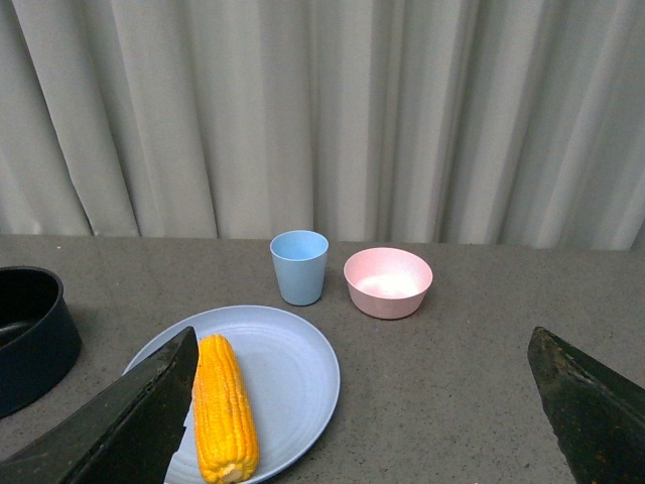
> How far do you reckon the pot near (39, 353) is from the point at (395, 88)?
Around 57.0 centimeters, point to point.
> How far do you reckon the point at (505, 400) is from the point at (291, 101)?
Around 47.9 centimeters, point to point.
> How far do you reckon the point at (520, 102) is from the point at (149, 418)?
Around 65.6 centimeters, point to point.
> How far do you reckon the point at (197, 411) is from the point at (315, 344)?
Around 15.2 centimeters, point to point.
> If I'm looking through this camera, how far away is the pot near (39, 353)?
Somewhere near 40.7 centimeters.
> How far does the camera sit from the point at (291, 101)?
That's 59.3 centimeters.
